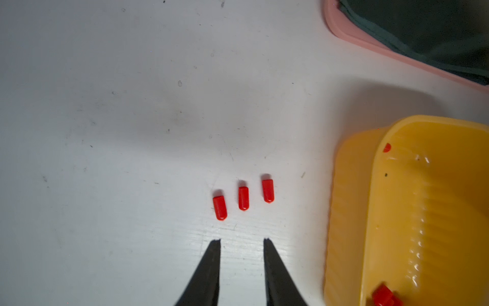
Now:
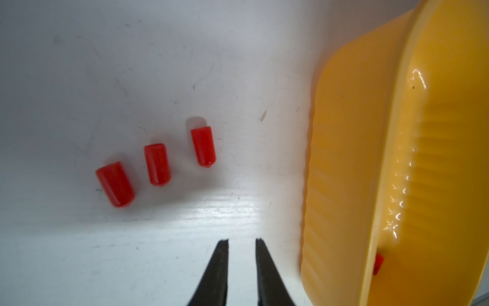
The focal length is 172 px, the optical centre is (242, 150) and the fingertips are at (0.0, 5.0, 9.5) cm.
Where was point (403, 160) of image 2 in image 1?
[417, 215]
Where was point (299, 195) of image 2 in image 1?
[324, 230]
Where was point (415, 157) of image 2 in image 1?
[426, 213]
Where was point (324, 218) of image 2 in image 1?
[341, 246]
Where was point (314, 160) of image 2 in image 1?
[334, 205]
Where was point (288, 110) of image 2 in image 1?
[318, 171]
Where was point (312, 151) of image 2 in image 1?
[333, 198]
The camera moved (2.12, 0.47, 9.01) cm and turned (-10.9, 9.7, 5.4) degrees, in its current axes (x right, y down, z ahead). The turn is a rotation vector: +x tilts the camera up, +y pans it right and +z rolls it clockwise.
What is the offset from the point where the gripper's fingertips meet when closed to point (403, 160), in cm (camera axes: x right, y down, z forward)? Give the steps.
Same point in image 1: (417, 215)
Lens distortion: small
Corrected for the turn = (417, 215) rotated by (10.9, -9.7, -5.4) degrees = (364, 161)
Shift in x = 364 - 403 = -39 px
Pixels from centre = 364 - 242 = 122 px
Depth = (focal length · move right - pixels from centre · move ahead) / shift = (172 · 2.12 - 122 · 9.01) / (-39) = (364.64 - 1099.22) / (-39) = -734.58 / (-39) = 18.8 cm
Right of the camera = (x - centre x) · depth / focal length = (403 - 242) · 18.8 / 172 = 17.6 cm
Down from the camera = (y - centre y) · depth / focal length = (160 - 150) · 18.8 / 172 = 1.1 cm
From the fingertips = (right, down, depth) - fingertips = (17.6, 1.1, 18.8) - (0.0, 5.0, 9.5) = (17.6, -3.9, 9.3) cm
If I closed now, would that point be between the fingertips? no
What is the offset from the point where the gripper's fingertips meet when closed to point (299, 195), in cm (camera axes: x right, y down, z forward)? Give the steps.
Same point in image 1: (324, 230)
Lens distortion: small, but non-square pixels can throw off triangulation
Estimated depth ≈ 14.8 cm
Right of the camera ≈ 5.0 cm
Down from the camera ≈ 3.7 cm
From the fingertips = (right, down, depth) - fingertips = (5.0, 3.7, 14.8) - (0.0, 5.0, 9.5) = (5.0, -1.3, 5.3) cm
If I closed now, would that point be between the fingertips? no
